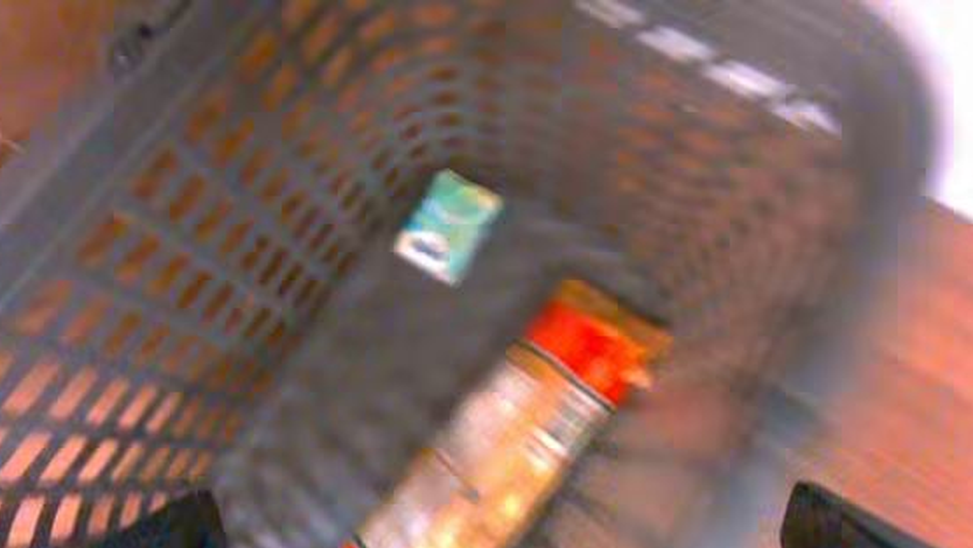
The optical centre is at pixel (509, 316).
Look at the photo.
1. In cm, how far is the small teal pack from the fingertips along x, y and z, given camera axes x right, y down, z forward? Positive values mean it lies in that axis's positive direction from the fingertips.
(-4.2, -9.9, 32.9)
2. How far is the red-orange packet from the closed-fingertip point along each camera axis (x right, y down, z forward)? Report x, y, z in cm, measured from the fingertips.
(0.0, 5.8, 27.6)
